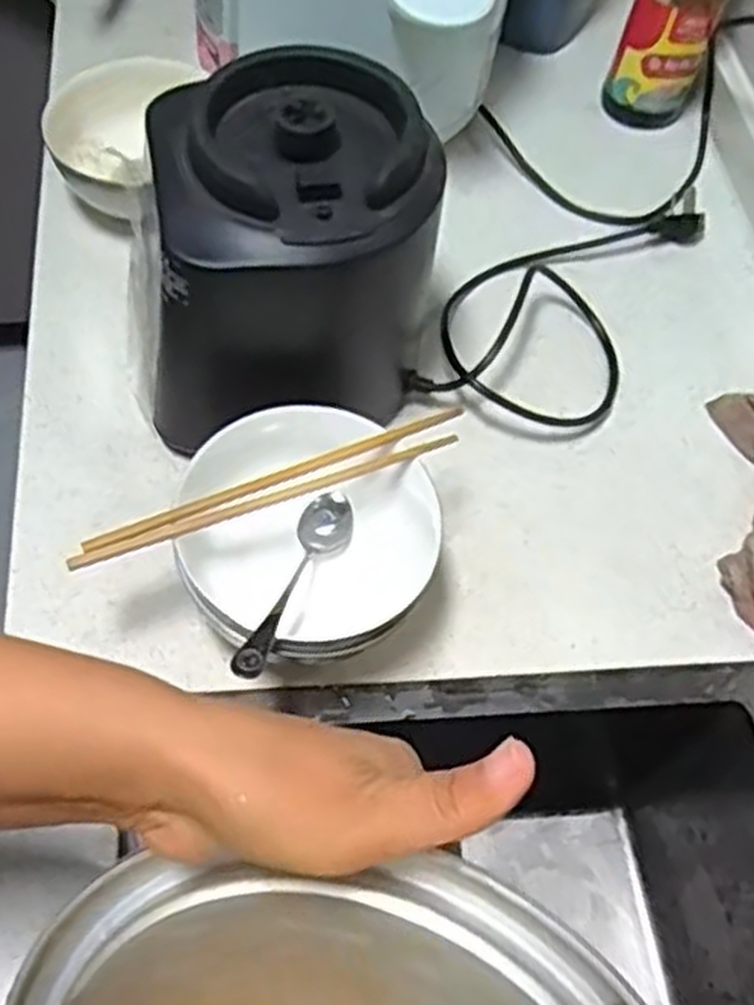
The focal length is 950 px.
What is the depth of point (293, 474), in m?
0.54
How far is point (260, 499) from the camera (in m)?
0.53
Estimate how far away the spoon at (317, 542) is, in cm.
52.4
